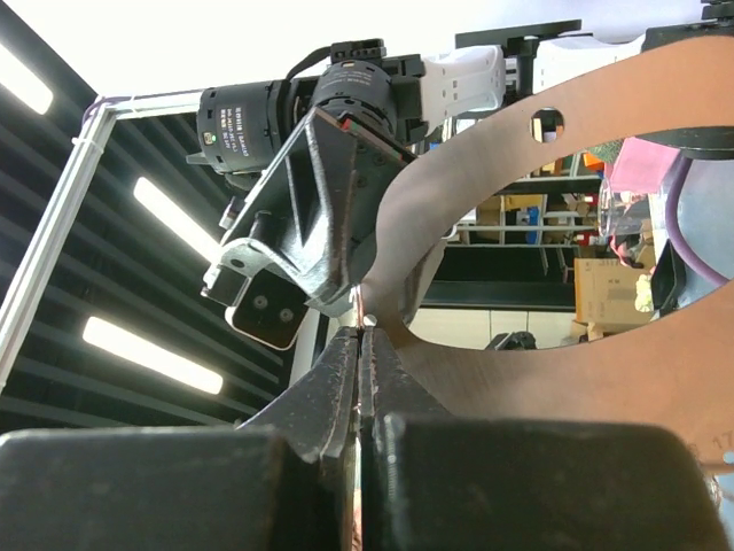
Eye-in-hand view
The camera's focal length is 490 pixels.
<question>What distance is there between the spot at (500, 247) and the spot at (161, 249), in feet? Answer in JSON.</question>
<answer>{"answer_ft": 9.7}</answer>
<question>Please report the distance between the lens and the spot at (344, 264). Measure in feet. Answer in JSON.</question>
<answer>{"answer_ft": 0.5}</answer>
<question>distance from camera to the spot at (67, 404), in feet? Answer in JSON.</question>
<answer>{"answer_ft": 7.2}</answer>
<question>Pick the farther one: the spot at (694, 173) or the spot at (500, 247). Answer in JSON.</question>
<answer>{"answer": "spot at (500, 247)"}</answer>
